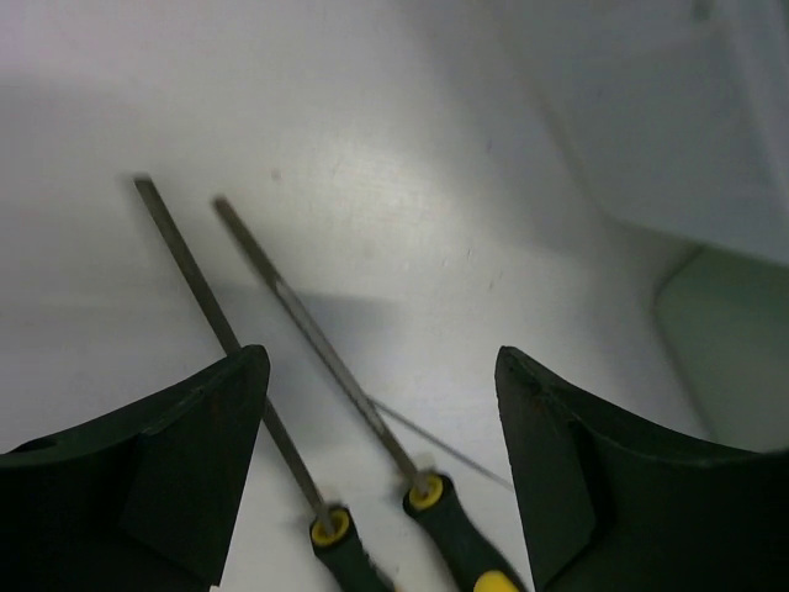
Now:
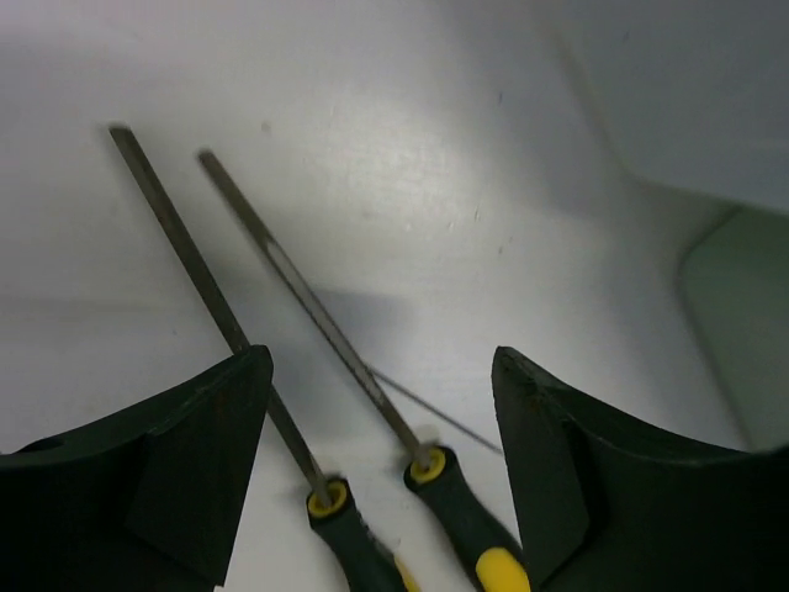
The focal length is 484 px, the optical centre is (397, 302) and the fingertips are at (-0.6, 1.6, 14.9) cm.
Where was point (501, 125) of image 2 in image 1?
[490, 171]
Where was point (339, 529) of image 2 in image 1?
[342, 557]
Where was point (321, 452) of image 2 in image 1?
[323, 481]
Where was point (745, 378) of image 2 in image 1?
[718, 399]
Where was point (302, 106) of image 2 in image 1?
[309, 155]
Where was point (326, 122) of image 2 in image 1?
[331, 170]
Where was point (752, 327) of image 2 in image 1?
[722, 353]
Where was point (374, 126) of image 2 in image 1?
[374, 173]
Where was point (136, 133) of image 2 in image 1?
[156, 183]
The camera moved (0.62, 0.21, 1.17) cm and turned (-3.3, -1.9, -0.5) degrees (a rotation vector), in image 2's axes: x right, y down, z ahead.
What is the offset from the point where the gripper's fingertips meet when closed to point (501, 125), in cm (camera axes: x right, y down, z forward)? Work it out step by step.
Match in image 1: (490, 171)
Lens distortion: small, but the shift is too small to rely on once the turn is undone
Depth by eye ≈ 18.0 cm
Right of the camera = (x − centre x) × depth / focal length = (501 − 397) × 18.0 / 484 = 3.9 cm
Down from the camera = (y − centre y) × depth / focal length = (125 − 302) × 18.0 / 484 = -6.6 cm
From the fingertips = (right, down, depth) − fingertips = (3.9, -6.6, 18.0) − (-0.6, 1.6, 14.9) = (4.5, -8.2, 3.1) cm
Would the fingertips close on that exact spot? no
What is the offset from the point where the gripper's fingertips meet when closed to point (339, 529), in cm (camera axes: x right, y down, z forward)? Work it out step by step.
Match in image 1: (342, 557)
Lens distortion: small
Without the rotation = (342, 557) rotated by (3.3, 1.9, 0.5) degrees = (357, 521)
Disparity in x = 357 − 339 = 18 px
Pixels from centre = 357 − 397 = -40 px
Depth = (focal length × move right − pixels from centre × move ahead) / disparity = (484 × 0.62 − (-40) × 1.17) / 18 = (300.08 − (-46.8)) / 18 = 346.88 / 18 = 19.3 cm
Right of the camera = (x − centre x) × depth / focal length = (339 − 397) × 19.3 / 484 = -2.3 cm
Down from the camera = (y − centre y) × depth / focal length = (529 − 302) × 19.3 / 484 = 9.1 cm
From the fingertips = (right, down, depth) − fingertips = (-2.3, 9.1, 19.3) − (-0.6, 1.6, 14.9) = (-1.7, 7.5, 4.4) cm
Would the fingertips close on that exact spot? no
